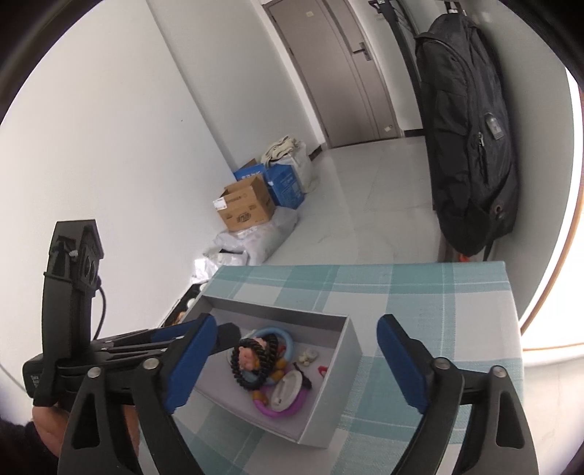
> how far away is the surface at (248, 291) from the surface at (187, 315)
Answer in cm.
10.8 cm
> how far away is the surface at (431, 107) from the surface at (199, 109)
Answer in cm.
130.5 cm
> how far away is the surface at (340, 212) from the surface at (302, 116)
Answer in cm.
147.0 cm
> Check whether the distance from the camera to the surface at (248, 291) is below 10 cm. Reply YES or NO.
NO
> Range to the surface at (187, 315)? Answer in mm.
228 mm
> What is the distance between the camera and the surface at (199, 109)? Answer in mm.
1063 mm
